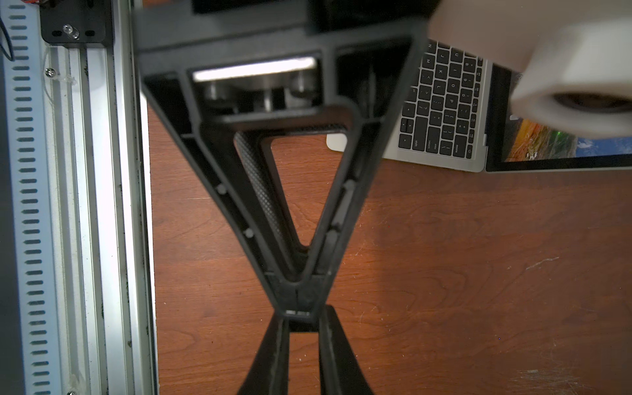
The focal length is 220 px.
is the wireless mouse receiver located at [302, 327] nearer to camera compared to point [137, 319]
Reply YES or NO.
YES
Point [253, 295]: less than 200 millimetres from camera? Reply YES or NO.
NO
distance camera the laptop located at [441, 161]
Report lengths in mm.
It's roughly 292 millimetres from the lens.
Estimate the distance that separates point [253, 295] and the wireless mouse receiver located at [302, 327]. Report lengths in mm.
It comes to 224 millimetres.
